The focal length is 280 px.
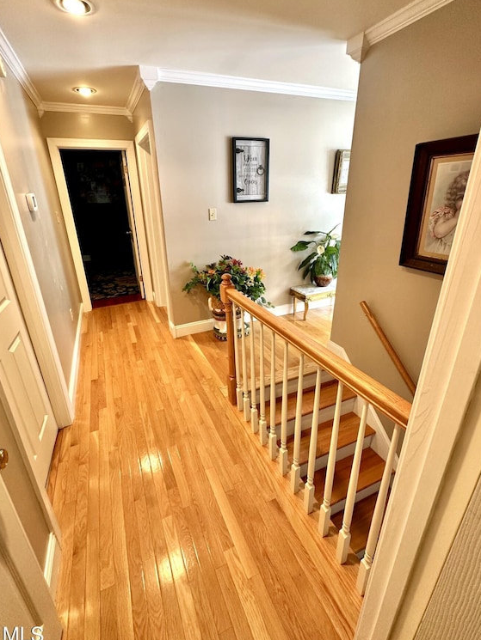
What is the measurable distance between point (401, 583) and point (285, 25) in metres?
2.55

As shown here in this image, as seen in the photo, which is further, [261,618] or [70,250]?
[70,250]

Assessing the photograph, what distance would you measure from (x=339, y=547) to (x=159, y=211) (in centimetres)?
271

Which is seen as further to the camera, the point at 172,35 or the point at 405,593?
the point at 172,35

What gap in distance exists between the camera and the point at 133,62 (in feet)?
6.47

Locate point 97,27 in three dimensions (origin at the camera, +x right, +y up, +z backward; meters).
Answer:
(-0.84, 1.74, -1.51)

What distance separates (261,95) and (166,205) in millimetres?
1415

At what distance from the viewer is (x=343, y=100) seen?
2.95 metres

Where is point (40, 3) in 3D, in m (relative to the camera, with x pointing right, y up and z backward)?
(-1.02, 1.62, -1.29)

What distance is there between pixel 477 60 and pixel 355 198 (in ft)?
2.94

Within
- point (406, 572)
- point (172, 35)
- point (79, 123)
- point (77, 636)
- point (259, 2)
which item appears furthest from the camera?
point (79, 123)

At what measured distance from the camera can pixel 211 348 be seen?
2.86 meters

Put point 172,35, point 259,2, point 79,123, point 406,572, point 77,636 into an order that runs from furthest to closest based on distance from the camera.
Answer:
1. point 79,123
2. point 172,35
3. point 259,2
4. point 77,636
5. point 406,572

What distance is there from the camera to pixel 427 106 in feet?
5.10

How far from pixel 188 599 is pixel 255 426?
87 centimetres

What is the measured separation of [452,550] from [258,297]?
257cm

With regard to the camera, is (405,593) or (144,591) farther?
(144,591)

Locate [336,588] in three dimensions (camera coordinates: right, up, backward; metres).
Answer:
(0.38, -1.08, -1.24)

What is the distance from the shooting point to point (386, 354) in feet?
6.86

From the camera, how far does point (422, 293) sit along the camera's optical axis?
70.0 inches

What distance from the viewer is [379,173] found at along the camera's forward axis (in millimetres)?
1891

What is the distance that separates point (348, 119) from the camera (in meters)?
3.07

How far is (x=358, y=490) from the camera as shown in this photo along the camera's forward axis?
6.05ft
